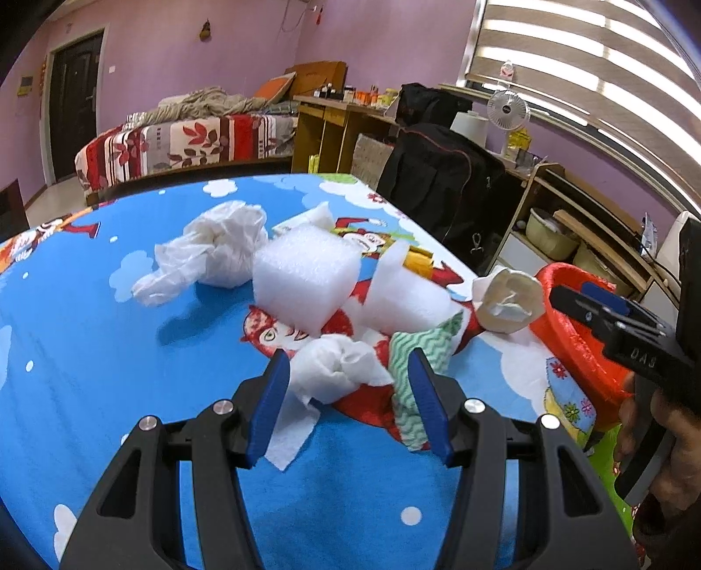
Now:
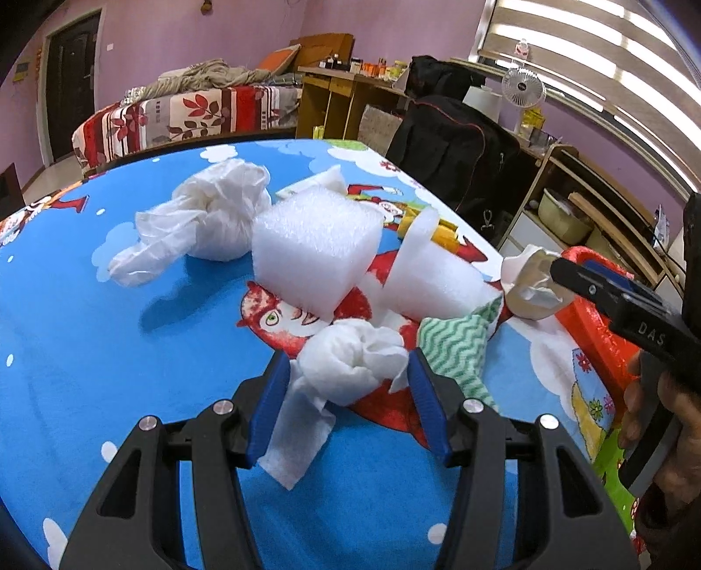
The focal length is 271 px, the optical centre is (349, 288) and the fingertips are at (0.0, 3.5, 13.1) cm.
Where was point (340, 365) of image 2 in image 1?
[323, 368]
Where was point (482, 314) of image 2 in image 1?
[445, 327]
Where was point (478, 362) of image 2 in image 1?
[439, 367]
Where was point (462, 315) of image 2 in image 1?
[427, 329]
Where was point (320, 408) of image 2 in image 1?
[306, 403]
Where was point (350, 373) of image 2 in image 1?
[330, 375]
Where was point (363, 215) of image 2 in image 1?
[343, 249]
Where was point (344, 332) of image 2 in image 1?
[328, 344]
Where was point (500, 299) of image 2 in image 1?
[461, 315]
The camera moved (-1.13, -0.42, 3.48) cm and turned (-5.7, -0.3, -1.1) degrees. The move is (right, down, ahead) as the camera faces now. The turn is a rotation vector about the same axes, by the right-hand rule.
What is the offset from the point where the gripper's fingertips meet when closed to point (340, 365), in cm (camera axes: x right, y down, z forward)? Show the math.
In image 1: (323, 368)
Lens distortion: small
Without the rotation = (323, 368) rotated by (5.7, 0.3, 1.1) degrees = (324, 339)
Disparity in y = 339 - 365 = -26 px
Pixels from centre = 339 - 288 = 51 px
Depth = (focal length · move down - pixels from centre · move ahead) / disparity = (271 · (-0.42) - 51 · 3.48) / (-26) = (-113.82 - 177.48) / (-26) = -291.3 / (-26) = 11.2 cm
Right of the camera = (x - centre x) · depth / focal length = (340 - 349) · 11.2 / 271 = -0.4 cm
Down from the camera = (y - centre y) · depth / focal length = (365 - 288) · 11.2 / 271 = 3.2 cm
Offset = (right, down, depth) - fingertips = (-0.4, 3.2, 11.2) - (0.0, 3.5, 13.1) = (-0.4, -0.3, -1.9) cm
Between the fingers? yes
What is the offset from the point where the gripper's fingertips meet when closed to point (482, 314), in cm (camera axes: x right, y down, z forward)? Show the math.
In image 1: (445, 327)
Lens distortion: too large to triangulate
Estimated depth ≈ 14.5 cm
Right of the camera ≈ 7.9 cm
Down from the camera ≈ 1.5 cm
Offset = (right, down, depth) - fingertips = (7.9, 1.5, 14.5) - (0.0, 3.5, 13.1) = (7.9, -2.0, 1.4) cm
Between the fingers? no
